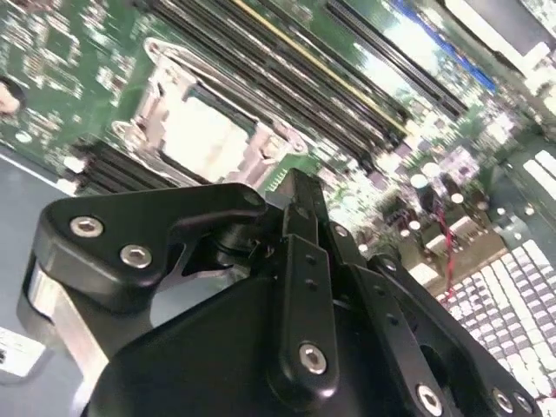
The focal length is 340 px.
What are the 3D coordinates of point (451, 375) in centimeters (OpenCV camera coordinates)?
(4.6, 4.4, 8.9)

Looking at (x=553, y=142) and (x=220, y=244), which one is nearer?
(x=220, y=244)

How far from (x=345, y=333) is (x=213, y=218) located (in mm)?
46

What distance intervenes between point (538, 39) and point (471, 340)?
0.09 m

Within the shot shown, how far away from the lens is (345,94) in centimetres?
18.2

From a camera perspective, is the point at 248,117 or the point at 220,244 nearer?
the point at 220,244

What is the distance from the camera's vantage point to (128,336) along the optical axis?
66 mm

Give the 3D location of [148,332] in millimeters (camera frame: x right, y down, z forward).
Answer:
(-24, 23, 63)

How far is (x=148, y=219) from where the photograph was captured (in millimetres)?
81

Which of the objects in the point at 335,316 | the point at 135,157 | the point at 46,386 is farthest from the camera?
the point at 135,157

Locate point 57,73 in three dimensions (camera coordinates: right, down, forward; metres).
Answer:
(-0.127, -0.077, 0.197)

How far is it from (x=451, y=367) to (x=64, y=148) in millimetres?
246

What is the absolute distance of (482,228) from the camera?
20.4 centimetres

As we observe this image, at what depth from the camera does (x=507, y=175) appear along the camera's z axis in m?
0.19

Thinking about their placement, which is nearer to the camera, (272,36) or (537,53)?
(537,53)

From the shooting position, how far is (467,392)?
81 millimetres

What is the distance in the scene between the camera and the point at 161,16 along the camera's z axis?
17.1 cm

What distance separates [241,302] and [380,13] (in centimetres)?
15.1

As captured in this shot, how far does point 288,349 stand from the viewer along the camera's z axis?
6.2cm

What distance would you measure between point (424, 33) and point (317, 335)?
157 millimetres

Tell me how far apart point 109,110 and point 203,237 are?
14.5 centimetres

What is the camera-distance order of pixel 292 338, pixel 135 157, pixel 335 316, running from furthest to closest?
pixel 135 157
pixel 335 316
pixel 292 338

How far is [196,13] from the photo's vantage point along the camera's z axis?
0.17m
